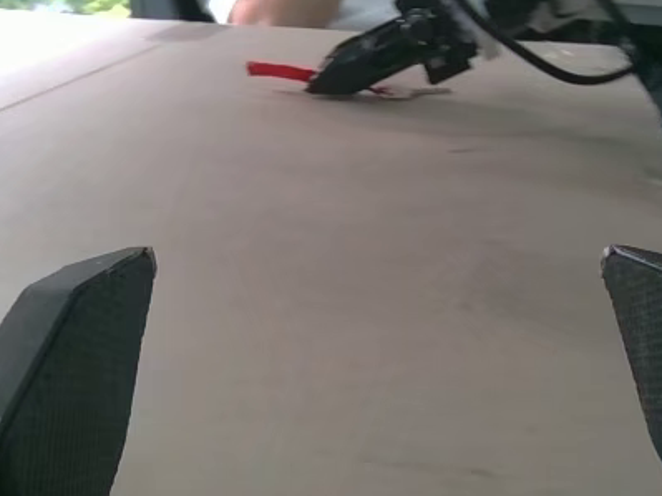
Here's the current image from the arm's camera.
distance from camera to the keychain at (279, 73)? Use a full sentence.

Seen from the camera, the keychain at (279, 73) lies at a depth of 47.4 centimeters.

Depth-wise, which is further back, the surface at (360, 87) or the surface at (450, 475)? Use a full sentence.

Out of the surface at (360, 87) and the surface at (450, 475), the one further from the camera is the surface at (360, 87).

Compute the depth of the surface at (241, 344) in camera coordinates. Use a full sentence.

The range from the camera to the surface at (241, 344) is 21.3 centimeters.

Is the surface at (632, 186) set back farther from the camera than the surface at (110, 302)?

Yes.

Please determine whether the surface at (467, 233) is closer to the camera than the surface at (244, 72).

Yes.

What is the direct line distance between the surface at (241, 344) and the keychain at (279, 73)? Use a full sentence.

A straight line from the surface at (241, 344) to the keychain at (279, 73) would be 30.6 centimeters long.

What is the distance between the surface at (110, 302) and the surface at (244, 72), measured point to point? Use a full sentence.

The surface at (110, 302) and the surface at (244, 72) are 46.8 centimeters apart.

